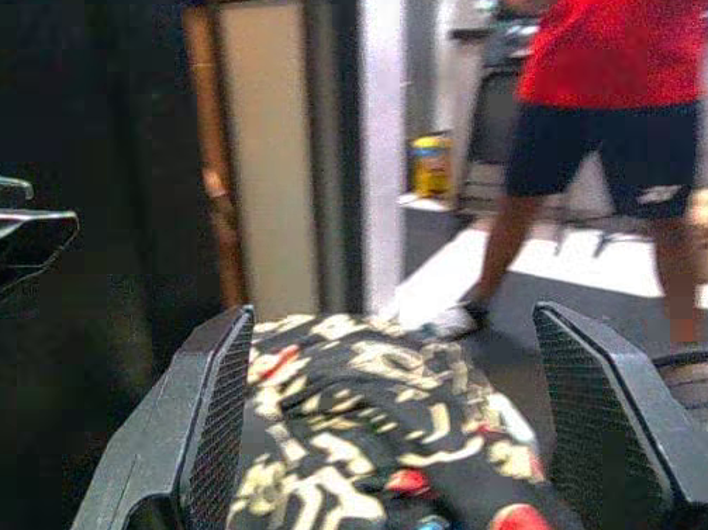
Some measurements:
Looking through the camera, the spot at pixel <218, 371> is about 9 cm away.
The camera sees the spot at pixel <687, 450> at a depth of 7 cm.
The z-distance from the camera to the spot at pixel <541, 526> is 36 cm.
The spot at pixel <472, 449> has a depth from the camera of 39 cm.
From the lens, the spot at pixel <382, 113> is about 131 cm away.
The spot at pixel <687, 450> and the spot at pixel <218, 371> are 6 cm apart.
